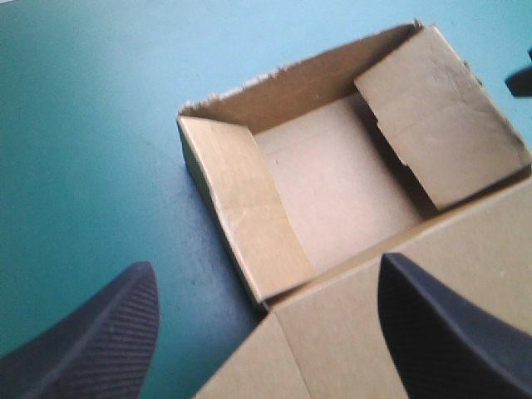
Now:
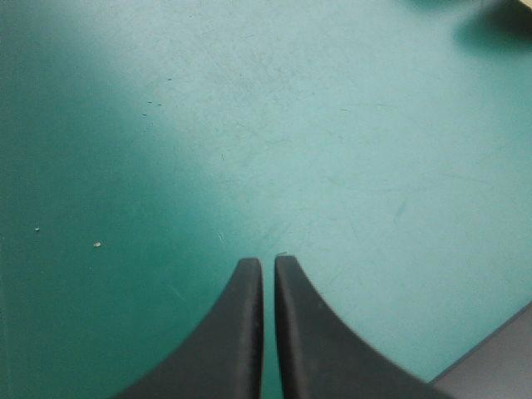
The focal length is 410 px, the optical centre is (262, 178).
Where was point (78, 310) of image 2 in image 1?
out of view
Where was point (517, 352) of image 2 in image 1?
out of view
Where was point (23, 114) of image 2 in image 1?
[34, 291]
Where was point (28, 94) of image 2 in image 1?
[43, 269]
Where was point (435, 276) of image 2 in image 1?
out of view
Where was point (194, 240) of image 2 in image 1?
out of view
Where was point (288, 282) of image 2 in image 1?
on the gripper
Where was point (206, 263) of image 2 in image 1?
out of view
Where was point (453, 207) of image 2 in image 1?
out of view
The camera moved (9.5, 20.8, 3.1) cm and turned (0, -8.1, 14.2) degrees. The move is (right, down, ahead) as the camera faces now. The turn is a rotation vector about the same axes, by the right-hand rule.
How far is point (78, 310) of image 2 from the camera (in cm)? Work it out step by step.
Match in image 1: out of view, so can't triangulate
Depth by eye ≈ 31.9 cm
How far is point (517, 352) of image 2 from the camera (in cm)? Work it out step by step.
Match in image 1: out of view, so can't triangulate
Depth by eye ≈ 27.0 cm
